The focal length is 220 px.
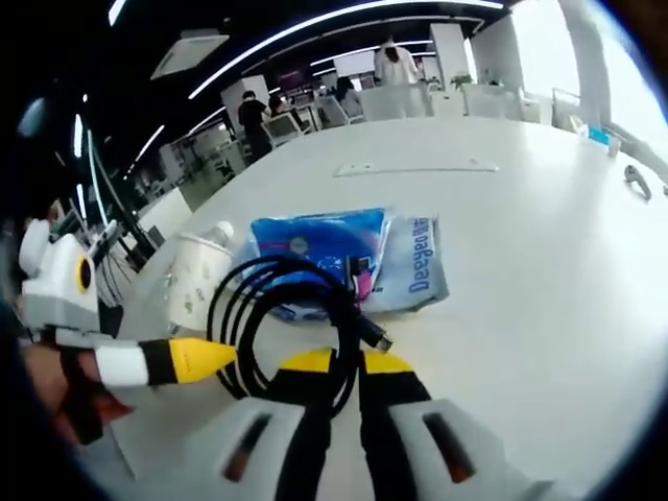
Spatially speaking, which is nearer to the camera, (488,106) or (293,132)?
(488,106)

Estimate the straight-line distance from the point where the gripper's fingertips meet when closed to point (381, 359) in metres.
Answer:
0.031

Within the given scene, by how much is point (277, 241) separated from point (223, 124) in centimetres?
573.0

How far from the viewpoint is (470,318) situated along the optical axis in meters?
0.135

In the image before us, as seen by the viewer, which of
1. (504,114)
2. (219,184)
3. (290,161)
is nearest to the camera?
(290,161)

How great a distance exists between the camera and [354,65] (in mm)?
2185

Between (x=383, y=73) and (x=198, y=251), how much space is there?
253.4 cm

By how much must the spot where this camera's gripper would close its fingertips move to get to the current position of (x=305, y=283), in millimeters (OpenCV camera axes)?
(-36, -36, 11)

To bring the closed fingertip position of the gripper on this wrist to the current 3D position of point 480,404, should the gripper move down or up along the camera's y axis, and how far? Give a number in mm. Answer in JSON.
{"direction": "down", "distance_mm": 36}

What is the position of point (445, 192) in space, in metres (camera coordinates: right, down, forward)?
(0.137, -0.082, 0.265)

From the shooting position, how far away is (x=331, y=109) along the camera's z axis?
2.318 meters

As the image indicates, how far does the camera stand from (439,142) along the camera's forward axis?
0.425 m

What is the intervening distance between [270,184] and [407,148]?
1.059 ft

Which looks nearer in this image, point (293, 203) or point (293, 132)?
point (293, 203)

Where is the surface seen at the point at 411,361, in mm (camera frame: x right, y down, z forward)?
(45, 72, 127)

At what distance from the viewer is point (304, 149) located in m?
0.675

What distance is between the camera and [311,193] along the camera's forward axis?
36.3cm

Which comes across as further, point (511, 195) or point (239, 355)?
point (511, 195)

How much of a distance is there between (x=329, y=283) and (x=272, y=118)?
2.739 metres

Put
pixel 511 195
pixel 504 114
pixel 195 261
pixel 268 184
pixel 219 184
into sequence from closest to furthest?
1. pixel 195 261
2. pixel 511 195
3. pixel 268 184
4. pixel 504 114
5. pixel 219 184

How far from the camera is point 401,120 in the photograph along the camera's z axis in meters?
0.726

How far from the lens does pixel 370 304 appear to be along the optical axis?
15.8cm

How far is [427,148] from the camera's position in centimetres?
40.7

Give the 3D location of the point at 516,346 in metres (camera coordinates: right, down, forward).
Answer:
(0.119, 0.064, 0.106)

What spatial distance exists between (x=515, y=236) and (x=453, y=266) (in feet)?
0.284

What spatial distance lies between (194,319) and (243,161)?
4.035 metres

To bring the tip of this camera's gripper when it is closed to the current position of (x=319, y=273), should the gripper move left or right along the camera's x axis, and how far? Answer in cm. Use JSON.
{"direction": "left", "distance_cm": 2.6}
